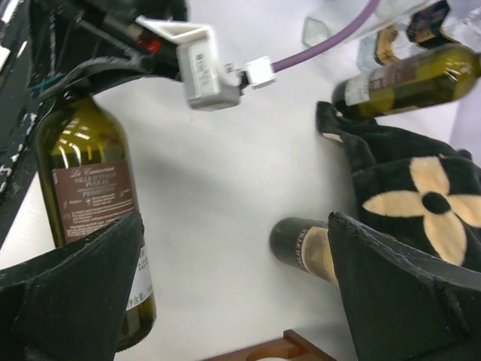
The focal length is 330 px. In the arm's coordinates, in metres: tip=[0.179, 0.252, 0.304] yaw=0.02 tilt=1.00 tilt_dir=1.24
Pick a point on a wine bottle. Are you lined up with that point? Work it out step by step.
Wine bottle: at (300, 247)
Where the gripper would land if lowered vertically: (125, 198)
Gap right in the image ≈ 0.209 m
Gap up in the image ≈ -0.065 m
Image right, in the arm's axes = (cos(yaw), sin(yaw)) = (cos(0.02), sin(0.02)) = (1.000, 0.020)
Image up, in the arm's axes = (-sin(yaw), cos(yaw)) = (-0.020, 1.000)
Move = gap right × image right + gap up × image up = 0.209 × (1.000, 0.020) + (-0.065) × (-0.020, 1.000) = (0.210, -0.061) m
New position = tip + move = (0.179, 0.252) + (0.210, -0.061) = (0.389, 0.191) m
Length of the move = √(0.210² + (-0.061)²) = 0.219 m
Lined up (within 0.02 m)? 0.219 ≥ 0.02, so no
